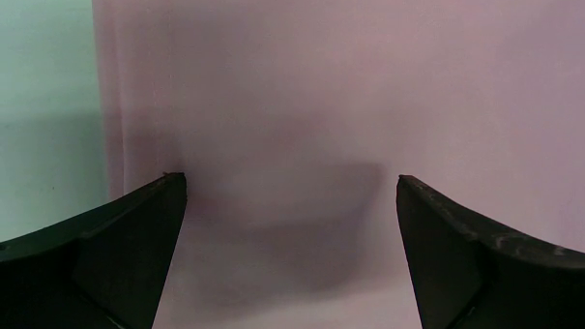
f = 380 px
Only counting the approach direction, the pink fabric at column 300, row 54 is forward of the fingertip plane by 1.3 inches.
